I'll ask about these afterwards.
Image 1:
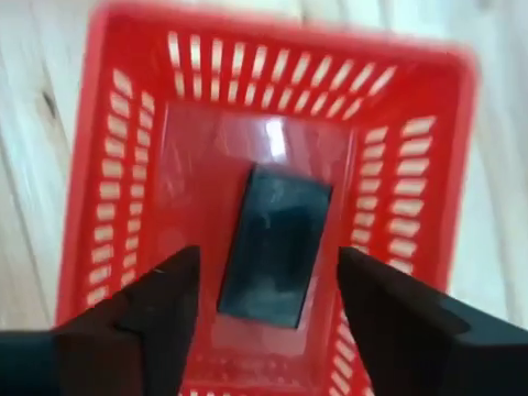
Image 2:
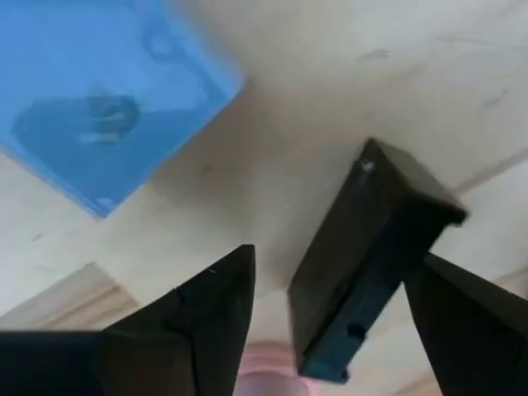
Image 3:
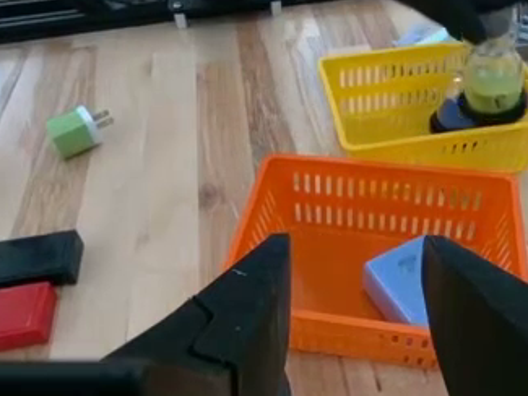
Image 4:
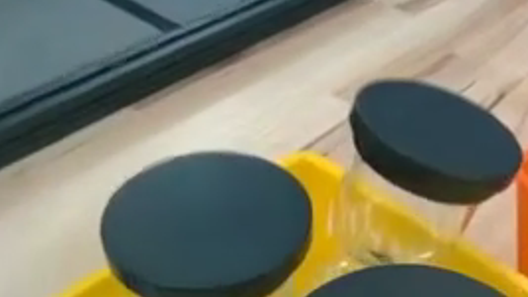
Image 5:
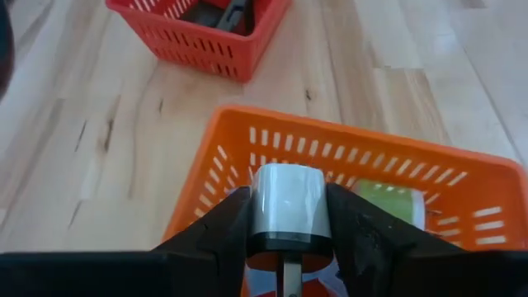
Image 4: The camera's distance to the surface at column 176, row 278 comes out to 12.7 cm.
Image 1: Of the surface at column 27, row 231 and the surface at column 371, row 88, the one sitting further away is the surface at column 27, row 231.
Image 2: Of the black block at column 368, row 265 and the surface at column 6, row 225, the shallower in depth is the black block at column 368, row 265.
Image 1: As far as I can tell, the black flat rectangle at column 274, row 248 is 14.5 cm from the camera.
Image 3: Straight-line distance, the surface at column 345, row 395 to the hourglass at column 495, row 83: 21.8 cm.
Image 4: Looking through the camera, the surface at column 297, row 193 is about 14.6 cm away.
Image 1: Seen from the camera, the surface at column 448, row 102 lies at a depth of 11.5 cm.
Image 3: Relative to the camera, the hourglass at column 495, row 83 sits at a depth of 33.6 cm.
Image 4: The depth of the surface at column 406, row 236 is 16.1 cm.
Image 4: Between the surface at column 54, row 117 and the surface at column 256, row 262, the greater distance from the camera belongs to the surface at column 54, row 117.
